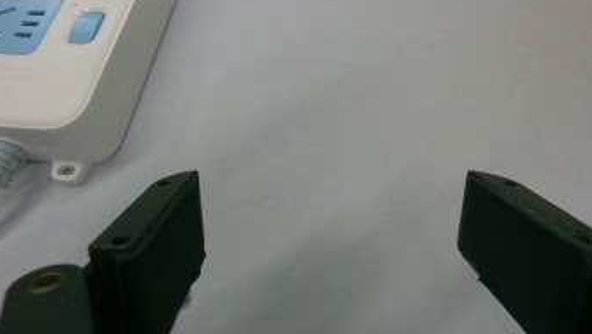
Please determine how far apart pixel [553, 312] and the power strip seen at [47, 45] are.
Options: 188 mm | 270 mm
=> 188 mm
What's the distance to the power strip seen at [47, 45] from the camera position?
Options: 153 mm | 306 mm | 77 mm | 610 mm
=> 153 mm
Is pixel [343, 312] farther from the camera than pixel [502, 11]?
Options: No | Yes
=> No
